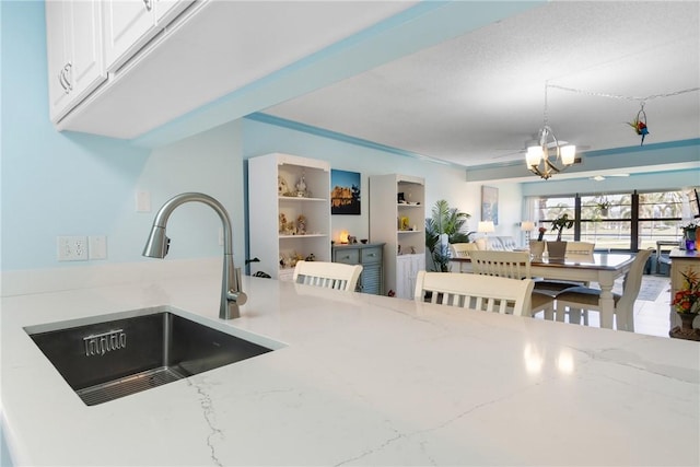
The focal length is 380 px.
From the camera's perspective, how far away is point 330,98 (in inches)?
132

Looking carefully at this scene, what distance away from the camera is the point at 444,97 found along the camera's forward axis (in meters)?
3.38

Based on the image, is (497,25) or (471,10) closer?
(471,10)

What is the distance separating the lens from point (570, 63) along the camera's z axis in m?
2.71

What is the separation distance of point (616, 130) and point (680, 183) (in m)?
4.89

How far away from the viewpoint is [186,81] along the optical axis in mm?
1246

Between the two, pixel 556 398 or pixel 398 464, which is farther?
pixel 556 398

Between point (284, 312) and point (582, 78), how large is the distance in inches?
120

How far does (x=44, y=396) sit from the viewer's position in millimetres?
655

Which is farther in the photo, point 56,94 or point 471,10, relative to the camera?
point 56,94

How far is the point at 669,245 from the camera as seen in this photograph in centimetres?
826

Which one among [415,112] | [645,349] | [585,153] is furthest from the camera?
[585,153]

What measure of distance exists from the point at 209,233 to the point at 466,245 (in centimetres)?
306

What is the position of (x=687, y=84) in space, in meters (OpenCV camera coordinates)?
(2.76, -1.22, 3.12)

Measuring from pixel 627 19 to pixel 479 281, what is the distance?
195 cm

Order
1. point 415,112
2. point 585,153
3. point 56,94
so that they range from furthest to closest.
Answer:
point 585,153, point 415,112, point 56,94

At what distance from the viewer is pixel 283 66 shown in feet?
3.96

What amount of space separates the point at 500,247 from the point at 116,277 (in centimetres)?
778

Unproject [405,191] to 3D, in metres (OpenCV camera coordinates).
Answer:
(0.81, -0.61, 5.57)

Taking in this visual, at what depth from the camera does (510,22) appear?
215cm

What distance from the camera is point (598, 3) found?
1980 mm

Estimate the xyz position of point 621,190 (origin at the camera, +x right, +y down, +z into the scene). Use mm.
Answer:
(6162, -967, 8656)

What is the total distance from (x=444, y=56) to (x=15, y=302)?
266 centimetres
